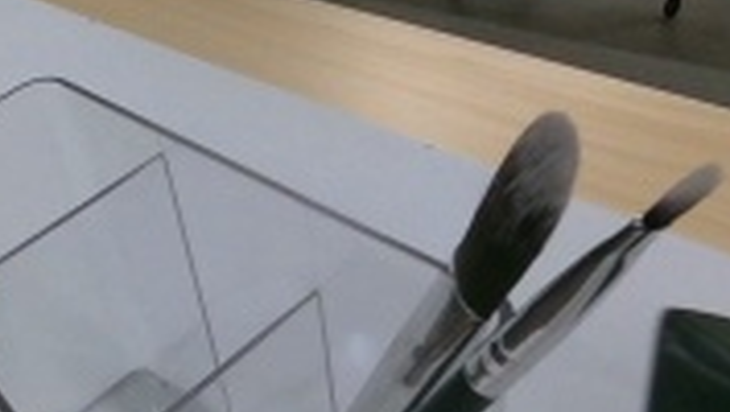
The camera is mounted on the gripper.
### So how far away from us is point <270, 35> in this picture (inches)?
18.1

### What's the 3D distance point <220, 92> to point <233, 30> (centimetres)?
9.9

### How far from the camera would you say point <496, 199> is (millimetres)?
120

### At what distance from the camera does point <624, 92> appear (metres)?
0.396

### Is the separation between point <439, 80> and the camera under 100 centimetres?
Yes.

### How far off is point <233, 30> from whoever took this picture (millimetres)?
469

